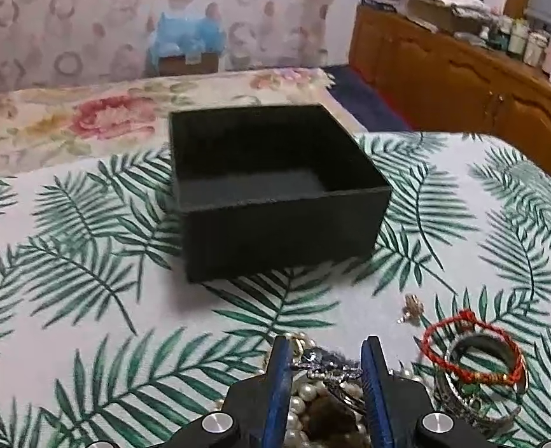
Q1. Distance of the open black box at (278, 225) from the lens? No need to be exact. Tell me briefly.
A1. Roughly 223 millimeters from the viewpoint.

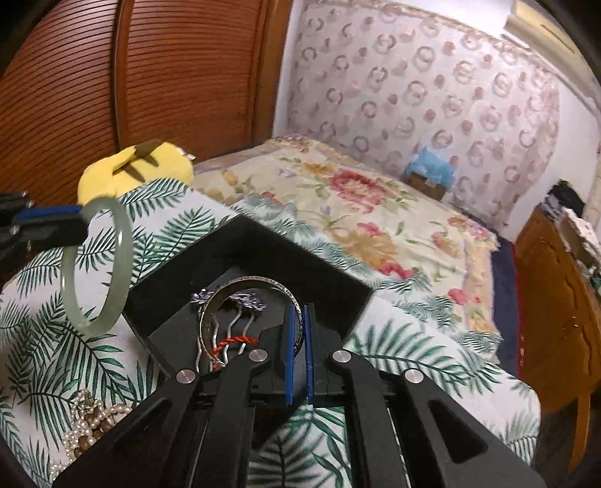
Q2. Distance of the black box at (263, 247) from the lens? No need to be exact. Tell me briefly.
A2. Roughly 192 millimeters from the viewpoint.

